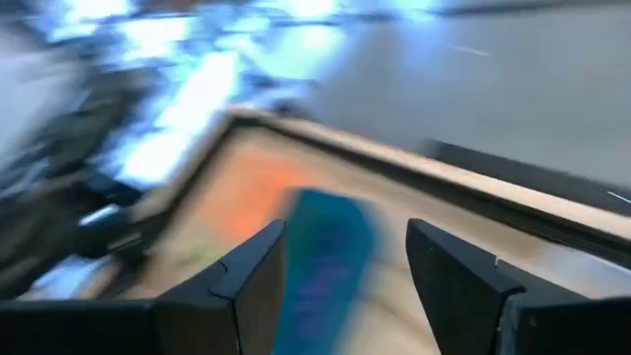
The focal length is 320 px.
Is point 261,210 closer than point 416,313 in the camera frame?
No

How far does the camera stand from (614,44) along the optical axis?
119.5 centimetres

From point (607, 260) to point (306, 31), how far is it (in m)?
2.75

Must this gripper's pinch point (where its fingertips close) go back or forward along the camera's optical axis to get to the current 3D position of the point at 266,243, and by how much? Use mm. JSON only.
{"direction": "back", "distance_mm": 25}

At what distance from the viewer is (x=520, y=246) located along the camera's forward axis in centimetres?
29.3

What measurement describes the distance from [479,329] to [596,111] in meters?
1.42

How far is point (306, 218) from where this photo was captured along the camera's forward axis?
17.05 inches

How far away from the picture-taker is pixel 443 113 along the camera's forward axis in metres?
1.46

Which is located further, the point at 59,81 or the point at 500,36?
the point at 59,81

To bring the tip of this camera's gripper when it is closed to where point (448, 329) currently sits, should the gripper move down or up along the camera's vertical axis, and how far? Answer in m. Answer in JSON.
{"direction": "down", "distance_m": 0.019}

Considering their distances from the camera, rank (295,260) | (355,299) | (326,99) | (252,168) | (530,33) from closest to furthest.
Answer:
(355,299) < (295,260) < (252,168) < (530,33) < (326,99)

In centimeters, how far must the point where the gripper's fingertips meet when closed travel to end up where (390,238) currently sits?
27.6

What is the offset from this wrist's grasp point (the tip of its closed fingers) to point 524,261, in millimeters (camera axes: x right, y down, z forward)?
(171, 58, 176)

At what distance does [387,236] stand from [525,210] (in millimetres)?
142

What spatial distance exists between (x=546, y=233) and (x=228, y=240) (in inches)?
17.27

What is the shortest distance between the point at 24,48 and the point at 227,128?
2549mm

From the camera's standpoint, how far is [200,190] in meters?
0.66

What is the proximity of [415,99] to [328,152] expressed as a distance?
1258 millimetres

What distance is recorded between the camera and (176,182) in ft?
2.32

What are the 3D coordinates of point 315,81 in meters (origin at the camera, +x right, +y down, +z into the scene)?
(-0.046, -0.660, 2.203)

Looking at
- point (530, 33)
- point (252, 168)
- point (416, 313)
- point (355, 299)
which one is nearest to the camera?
point (416, 313)

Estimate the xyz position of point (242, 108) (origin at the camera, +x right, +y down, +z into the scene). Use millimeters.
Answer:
(-174, -149, 700)

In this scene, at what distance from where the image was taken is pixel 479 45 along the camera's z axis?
61.15 inches

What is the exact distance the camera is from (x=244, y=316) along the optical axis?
62 mm

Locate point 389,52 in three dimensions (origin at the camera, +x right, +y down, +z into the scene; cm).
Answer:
(40.7, -74.2, 190.1)

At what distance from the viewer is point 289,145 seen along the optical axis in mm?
562
